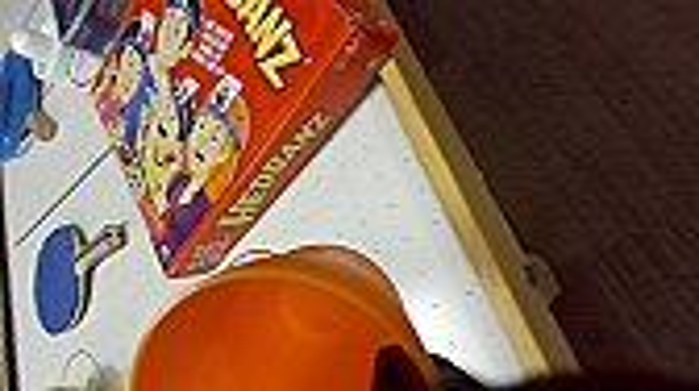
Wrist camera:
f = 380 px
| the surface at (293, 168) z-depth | 31cm |
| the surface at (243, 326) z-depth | 15cm |
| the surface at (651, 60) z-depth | 81cm |
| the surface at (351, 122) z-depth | 30cm |
